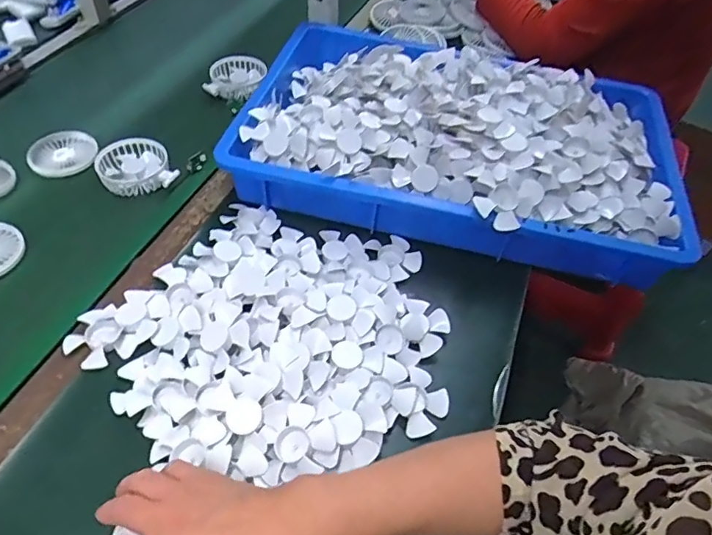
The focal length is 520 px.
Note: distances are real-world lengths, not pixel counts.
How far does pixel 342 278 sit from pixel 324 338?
10.6cm

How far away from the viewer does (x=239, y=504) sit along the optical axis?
0.342 meters

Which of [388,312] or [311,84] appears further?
[311,84]

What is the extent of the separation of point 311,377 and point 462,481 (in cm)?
18.0

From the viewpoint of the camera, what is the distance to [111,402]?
48.1 cm

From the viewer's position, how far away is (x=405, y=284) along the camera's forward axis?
0.611 metres

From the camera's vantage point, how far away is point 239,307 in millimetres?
533

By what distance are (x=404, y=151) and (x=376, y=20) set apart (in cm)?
48.0

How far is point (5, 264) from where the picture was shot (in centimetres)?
58.3

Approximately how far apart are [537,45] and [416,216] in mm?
489

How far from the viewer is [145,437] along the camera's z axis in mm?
457

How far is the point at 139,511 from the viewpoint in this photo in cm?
35.2

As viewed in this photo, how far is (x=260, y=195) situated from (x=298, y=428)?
0.307 m

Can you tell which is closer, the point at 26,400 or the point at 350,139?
the point at 26,400

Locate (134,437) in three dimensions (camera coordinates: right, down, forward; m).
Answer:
(-0.199, 0.153, 0.459)

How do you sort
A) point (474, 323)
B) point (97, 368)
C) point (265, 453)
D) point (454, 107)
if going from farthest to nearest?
point (454, 107), point (474, 323), point (97, 368), point (265, 453)

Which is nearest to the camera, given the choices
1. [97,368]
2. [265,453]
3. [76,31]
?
[265,453]

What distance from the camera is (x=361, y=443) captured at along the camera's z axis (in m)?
0.452

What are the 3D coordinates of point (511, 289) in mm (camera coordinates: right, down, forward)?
(191, 28, 636)

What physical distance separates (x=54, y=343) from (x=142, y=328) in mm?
99

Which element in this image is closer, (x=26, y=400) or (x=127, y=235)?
(x=26, y=400)

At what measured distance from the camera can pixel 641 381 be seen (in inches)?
39.97

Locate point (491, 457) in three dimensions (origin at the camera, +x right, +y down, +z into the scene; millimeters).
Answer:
(101, 142, 384)
